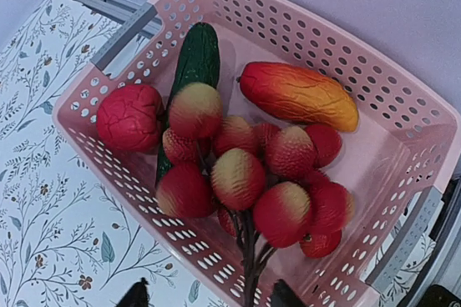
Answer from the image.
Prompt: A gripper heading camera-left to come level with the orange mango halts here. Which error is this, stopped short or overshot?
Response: overshot

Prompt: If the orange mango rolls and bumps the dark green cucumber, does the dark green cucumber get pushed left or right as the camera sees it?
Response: left

